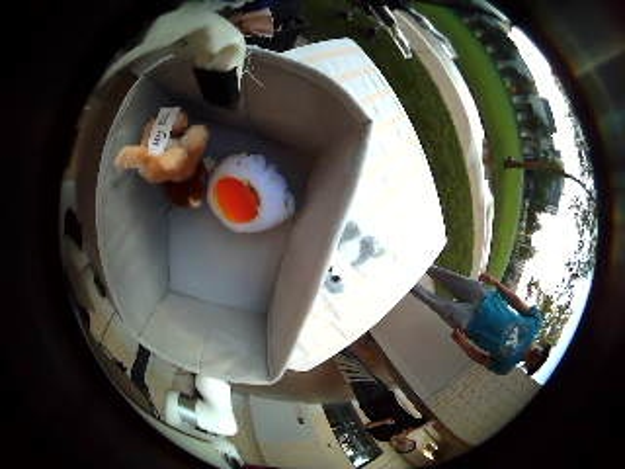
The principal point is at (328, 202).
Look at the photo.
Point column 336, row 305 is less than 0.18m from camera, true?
no
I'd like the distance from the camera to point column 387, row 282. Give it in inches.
14.5in
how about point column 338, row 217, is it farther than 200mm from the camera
no
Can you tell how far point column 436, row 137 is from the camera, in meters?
1.272m
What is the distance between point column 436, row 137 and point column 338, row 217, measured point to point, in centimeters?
191.6cm
